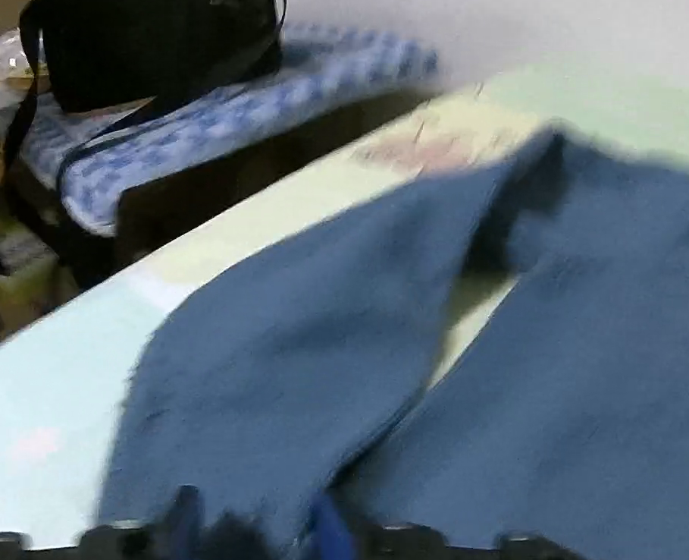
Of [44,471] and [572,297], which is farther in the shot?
[572,297]

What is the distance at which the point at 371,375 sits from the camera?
192 millimetres

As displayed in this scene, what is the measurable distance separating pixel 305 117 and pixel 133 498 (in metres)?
0.430

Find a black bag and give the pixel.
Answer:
(162, 21)

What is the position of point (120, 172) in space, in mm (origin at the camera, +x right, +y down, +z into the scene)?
(-174, -89, 420)

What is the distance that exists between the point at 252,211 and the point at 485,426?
198 mm

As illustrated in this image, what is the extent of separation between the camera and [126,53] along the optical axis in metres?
0.489

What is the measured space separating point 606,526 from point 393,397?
8.5 centimetres

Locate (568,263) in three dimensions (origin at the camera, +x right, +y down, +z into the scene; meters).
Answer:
(0.106, -0.010, 0.254)

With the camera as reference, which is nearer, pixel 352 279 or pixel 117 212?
pixel 352 279

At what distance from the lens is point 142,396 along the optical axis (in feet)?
0.559

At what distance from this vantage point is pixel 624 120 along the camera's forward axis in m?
0.429

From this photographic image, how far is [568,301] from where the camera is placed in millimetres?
236

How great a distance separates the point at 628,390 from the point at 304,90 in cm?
41.7

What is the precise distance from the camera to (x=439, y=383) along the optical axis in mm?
200

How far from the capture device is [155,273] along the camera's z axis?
0.290 meters

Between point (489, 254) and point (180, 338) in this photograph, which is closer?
point (180, 338)

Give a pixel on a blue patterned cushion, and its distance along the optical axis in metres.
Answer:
(215,120), 0.477 metres

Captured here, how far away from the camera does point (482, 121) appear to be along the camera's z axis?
0.418m
